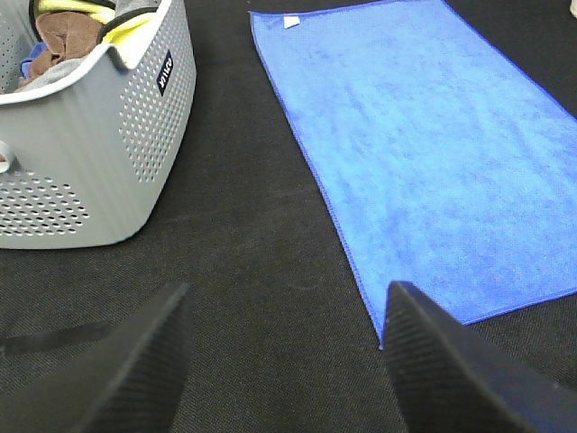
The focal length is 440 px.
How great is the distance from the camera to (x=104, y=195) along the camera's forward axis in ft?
1.291

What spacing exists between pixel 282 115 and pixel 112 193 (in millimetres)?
254

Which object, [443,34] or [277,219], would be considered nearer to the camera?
[277,219]

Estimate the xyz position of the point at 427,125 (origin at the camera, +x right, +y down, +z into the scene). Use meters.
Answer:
(0.174, -0.088, 0.551)

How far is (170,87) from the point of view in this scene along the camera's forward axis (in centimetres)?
49.7

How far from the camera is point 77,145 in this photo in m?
0.348

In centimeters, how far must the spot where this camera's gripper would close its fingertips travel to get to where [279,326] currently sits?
27.6

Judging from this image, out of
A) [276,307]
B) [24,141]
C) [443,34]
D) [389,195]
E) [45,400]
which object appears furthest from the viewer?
[443,34]

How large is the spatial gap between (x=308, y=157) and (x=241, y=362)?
0.813 ft

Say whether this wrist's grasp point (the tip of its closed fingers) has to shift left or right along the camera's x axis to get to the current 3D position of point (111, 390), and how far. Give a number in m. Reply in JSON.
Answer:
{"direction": "left", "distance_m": 0.027}

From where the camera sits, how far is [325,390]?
1.142 feet

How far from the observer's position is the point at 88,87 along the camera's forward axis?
0.332 metres

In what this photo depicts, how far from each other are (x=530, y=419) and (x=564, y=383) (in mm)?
354

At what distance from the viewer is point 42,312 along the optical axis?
0.402m

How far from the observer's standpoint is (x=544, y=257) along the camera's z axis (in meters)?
0.420

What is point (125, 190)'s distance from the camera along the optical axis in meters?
0.413

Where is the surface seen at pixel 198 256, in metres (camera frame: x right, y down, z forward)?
(-0.086, 0.058, 0.435)

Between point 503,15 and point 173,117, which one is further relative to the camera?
point 503,15

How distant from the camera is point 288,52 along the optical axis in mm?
673

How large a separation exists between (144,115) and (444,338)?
1.293 feet

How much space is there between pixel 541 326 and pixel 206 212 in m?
0.326

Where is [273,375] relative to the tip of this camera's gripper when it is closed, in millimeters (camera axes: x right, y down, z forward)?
(-11, 111, 236)

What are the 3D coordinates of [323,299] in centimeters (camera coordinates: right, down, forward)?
(3.3, 9.2, 39.9)

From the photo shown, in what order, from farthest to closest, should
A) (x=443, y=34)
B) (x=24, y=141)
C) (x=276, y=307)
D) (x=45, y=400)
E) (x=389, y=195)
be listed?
1. (x=443, y=34)
2. (x=389, y=195)
3. (x=276, y=307)
4. (x=24, y=141)
5. (x=45, y=400)

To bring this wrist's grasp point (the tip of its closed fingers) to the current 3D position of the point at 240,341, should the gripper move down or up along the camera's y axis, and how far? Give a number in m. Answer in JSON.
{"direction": "down", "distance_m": 0.090}

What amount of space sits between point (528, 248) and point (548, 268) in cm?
2.5

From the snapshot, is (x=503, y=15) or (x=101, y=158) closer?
(x=101, y=158)
